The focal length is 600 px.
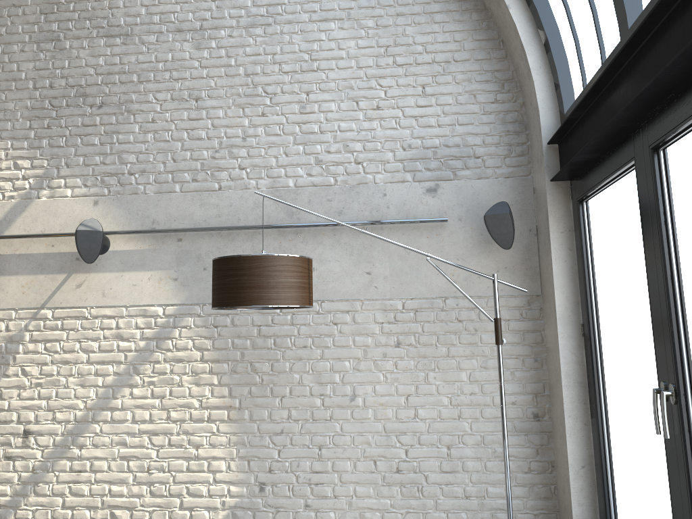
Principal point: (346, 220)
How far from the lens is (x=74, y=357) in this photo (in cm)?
412

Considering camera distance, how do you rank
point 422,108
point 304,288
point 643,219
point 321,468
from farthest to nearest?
point 422,108, point 321,468, point 304,288, point 643,219

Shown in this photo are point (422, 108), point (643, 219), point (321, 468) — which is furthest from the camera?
point (422, 108)

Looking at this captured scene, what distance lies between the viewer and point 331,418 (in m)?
3.88

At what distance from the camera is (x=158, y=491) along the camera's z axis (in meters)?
3.91

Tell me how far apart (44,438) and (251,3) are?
339cm

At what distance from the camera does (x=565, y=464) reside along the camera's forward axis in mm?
3447

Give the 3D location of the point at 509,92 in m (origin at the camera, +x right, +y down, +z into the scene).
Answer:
(1.12, -0.88, 4.11)

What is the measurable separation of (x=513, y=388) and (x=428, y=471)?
75 cm

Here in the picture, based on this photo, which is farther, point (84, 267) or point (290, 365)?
point (84, 267)

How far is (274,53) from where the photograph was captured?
4347 millimetres

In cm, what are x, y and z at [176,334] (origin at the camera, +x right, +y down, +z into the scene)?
(-116, 78, 407)

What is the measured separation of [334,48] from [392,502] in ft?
10.1

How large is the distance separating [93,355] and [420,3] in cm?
337

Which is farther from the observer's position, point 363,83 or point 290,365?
point 363,83

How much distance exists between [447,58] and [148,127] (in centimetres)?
220

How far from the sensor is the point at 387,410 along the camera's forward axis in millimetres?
3849

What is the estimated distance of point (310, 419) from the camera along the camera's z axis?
12.8ft

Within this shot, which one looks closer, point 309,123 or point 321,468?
point 321,468

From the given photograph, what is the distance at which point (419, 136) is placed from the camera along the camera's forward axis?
13.5 feet

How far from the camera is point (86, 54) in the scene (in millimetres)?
4502

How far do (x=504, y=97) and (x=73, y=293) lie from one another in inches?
130

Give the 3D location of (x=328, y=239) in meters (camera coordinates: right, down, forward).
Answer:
(-0.12, 0.13, 4.07)
